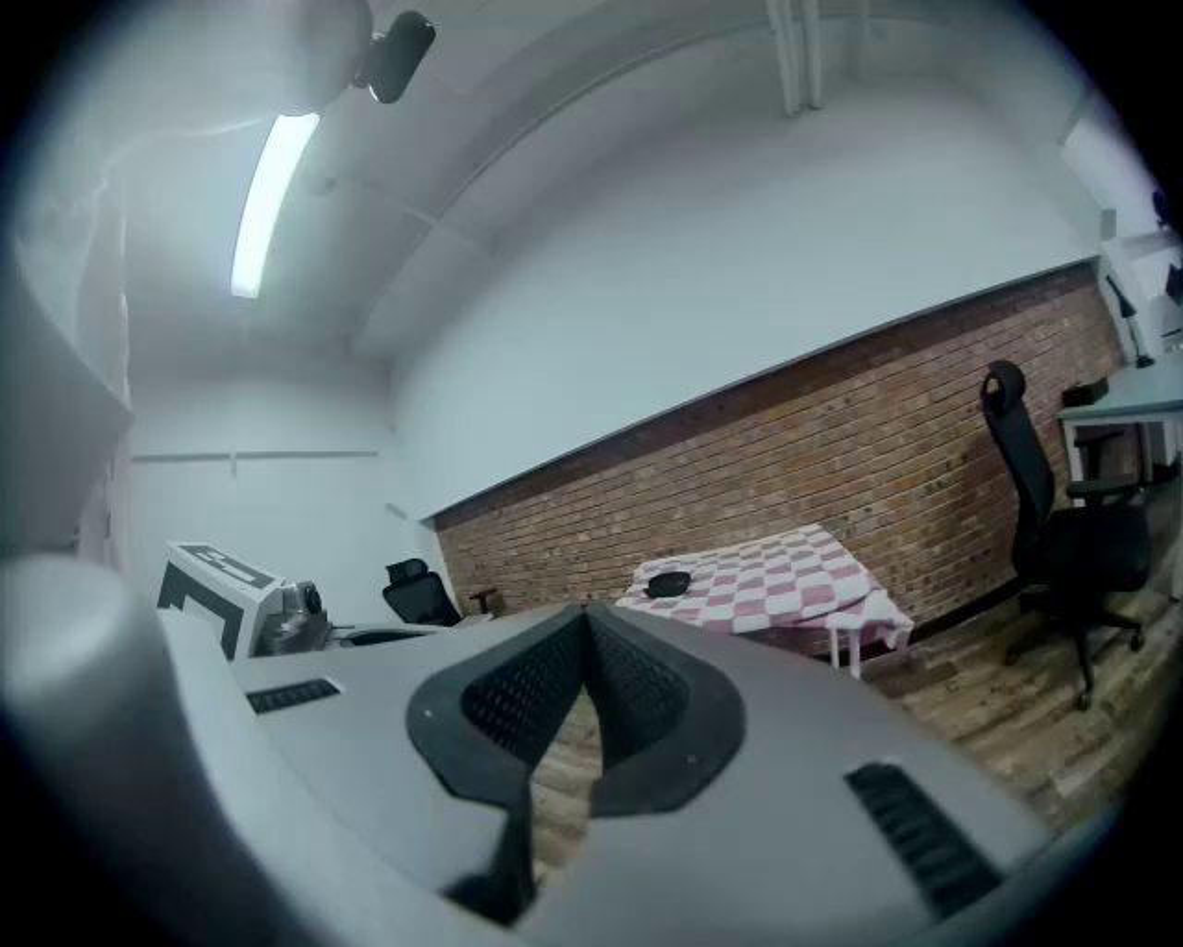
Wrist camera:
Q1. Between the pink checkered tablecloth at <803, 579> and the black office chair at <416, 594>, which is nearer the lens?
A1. The pink checkered tablecloth.

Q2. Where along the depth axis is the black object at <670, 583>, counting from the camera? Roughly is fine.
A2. 36 inches.

